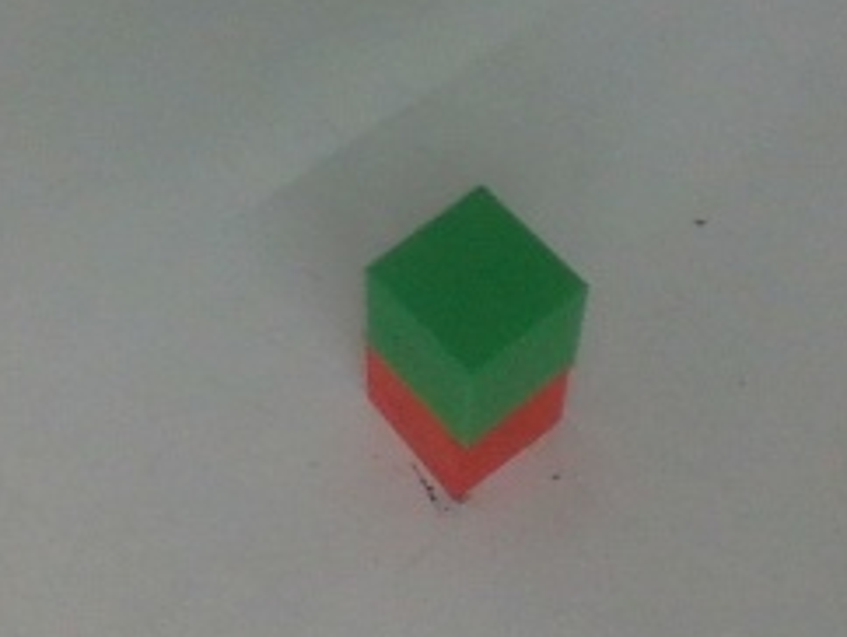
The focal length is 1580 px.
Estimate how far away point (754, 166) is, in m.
0.629
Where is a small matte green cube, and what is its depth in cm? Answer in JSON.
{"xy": [477, 299], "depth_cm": 48.6}
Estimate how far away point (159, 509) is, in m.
0.558
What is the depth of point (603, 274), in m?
0.604
